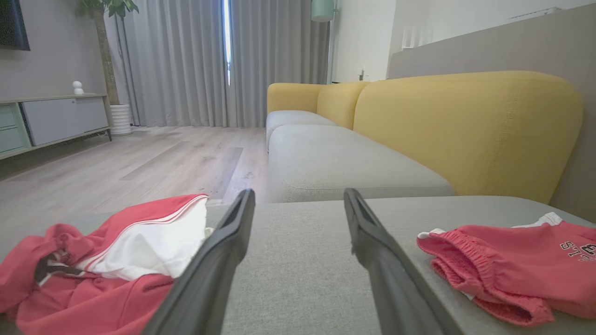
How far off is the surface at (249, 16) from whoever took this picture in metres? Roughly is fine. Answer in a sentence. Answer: The range from the camera to the surface at (249, 16) is 3.1m.
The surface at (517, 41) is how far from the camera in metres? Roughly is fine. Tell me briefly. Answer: The camera depth at the surface at (517, 41) is 0.8m.
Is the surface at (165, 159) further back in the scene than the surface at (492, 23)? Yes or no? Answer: yes
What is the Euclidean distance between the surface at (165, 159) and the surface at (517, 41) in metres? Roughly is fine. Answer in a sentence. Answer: The distance separating the surface at (165, 159) and the surface at (517, 41) is roughly 2.3m.
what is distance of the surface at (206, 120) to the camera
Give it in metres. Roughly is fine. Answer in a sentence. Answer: In this image, the depth of the surface at (206, 120) is roughly 3.5m.
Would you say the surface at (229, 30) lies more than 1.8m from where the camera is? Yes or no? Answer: yes
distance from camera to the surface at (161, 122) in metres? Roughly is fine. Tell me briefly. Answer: The camera is separated from the surface at (161, 122) by 3.4m.
